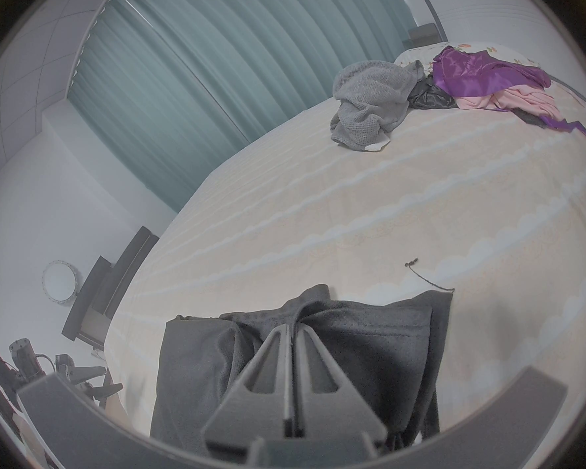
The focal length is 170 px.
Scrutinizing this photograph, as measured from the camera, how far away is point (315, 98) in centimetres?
112.5

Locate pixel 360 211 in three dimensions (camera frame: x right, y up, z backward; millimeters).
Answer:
(71, 25, -174)

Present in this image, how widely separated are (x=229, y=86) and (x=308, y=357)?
5.503ft

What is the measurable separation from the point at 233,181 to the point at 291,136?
26.4cm

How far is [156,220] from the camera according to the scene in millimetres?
1944

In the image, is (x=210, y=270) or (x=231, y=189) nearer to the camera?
(x=210, y=270)

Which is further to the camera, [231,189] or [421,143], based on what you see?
[231,189]

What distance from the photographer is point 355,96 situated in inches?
8.73

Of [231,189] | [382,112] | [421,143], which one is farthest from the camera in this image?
[231,189]

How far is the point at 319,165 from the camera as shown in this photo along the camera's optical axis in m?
0.291

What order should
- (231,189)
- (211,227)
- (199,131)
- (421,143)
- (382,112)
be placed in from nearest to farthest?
(421,143), (382,112), (211,227), (231,189), (199,131)

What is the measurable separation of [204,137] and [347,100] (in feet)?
5.423

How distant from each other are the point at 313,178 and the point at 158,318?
400mm

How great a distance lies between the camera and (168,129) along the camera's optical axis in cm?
131.8

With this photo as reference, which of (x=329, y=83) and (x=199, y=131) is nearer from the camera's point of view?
(x=329, y=83)

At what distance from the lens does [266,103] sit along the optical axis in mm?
1178

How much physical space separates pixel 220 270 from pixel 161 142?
2042mm

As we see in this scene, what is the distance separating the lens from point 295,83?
3.434ft

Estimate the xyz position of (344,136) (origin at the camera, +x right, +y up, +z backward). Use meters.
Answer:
(0.085, 0.161, -0.253)

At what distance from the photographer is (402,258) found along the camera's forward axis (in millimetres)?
119

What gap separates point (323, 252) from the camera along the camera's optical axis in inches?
6.56

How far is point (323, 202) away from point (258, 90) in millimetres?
1437

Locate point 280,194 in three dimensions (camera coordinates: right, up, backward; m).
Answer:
(-0.021, 0.070, -0.296)
